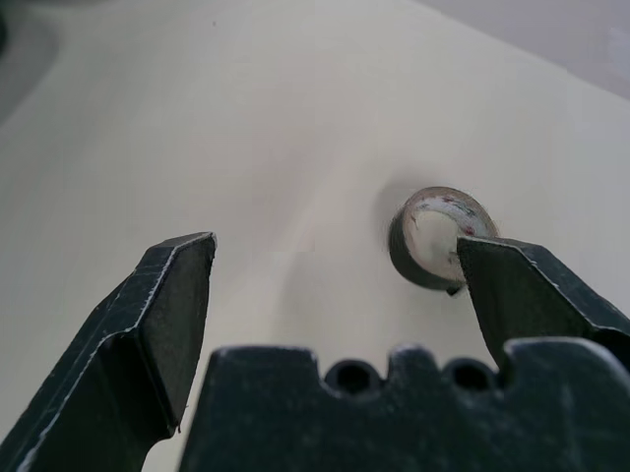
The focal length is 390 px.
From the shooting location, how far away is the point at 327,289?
0.179 m

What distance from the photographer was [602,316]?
0.198 ft

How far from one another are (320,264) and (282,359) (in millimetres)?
130

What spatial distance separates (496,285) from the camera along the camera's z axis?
0.277 ft

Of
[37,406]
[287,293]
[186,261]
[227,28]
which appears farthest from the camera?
[227,28]

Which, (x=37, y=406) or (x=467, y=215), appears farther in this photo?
(x=467, y=215)

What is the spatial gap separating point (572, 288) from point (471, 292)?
0.034m

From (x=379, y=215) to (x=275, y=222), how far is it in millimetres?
54

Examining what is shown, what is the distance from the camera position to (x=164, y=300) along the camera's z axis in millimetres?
66

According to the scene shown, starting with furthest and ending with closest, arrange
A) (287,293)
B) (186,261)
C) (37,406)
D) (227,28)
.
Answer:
1. (227,28)
2. (287,293)
3. (186,261)
4. (37,406)

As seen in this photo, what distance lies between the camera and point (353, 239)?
0.632 feet

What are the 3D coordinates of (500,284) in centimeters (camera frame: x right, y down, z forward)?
(4.0, 1.1, 8.3)

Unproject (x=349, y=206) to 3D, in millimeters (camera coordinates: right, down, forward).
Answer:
(20, -14, 200)

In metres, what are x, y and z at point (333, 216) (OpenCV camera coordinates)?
(0.011, -0.009, 0.195)

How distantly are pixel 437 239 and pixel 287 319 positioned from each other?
0.278 feet

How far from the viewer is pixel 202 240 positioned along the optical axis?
0.092m

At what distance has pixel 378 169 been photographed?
212 millimetres

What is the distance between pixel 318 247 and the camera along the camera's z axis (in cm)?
18.7

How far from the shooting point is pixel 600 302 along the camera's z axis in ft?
0.207

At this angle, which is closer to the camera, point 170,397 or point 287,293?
point 170,397

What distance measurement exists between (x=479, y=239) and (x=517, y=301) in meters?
0.021

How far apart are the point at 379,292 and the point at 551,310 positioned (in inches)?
4.68

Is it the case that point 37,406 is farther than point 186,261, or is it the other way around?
point 186,261
